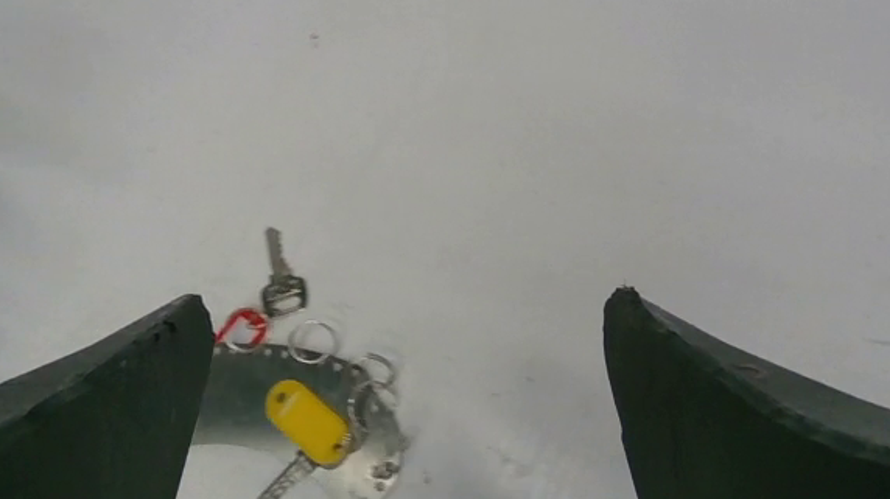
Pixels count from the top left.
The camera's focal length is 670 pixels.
- Is the yellow-tagged key @ [302, 417] still farther away than 78 millimetres along the line the tool tip is pointing?
- no
- Please say if the yellow-tagged key @ [302, 417] is on the left or right of the tool.
- Left for the yellow-tagged key @ [302, 417].
